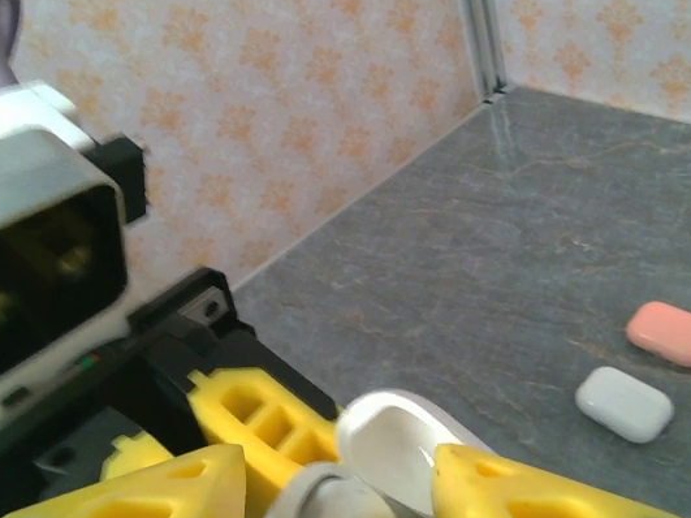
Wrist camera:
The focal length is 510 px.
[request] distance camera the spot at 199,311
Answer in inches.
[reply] Around 6.5 in
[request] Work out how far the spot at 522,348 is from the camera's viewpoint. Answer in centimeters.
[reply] Around 45.8 cm
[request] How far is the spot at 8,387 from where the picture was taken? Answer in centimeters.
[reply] Around 12.6 cm
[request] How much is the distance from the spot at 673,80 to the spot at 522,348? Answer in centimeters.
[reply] Around 39.5 cm
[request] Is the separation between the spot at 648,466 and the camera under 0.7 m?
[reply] Yes
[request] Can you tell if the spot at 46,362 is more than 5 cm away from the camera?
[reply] Yes
